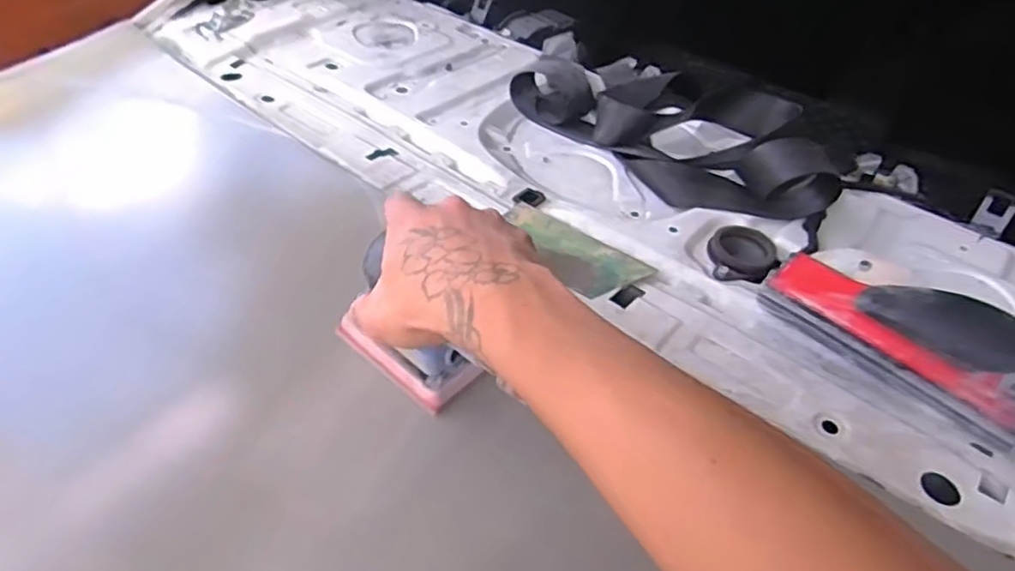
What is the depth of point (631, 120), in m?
0.696
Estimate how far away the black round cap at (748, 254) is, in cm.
59.7
